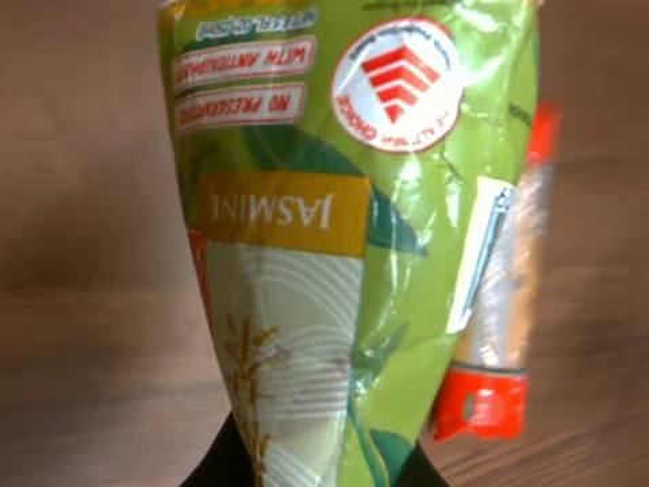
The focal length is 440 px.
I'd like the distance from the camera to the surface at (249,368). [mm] approximately 60 mm
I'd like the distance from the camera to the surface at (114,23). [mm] approximately 274 mm
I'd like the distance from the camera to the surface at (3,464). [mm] approximately 254 mm
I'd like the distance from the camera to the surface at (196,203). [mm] approximately 66 mm
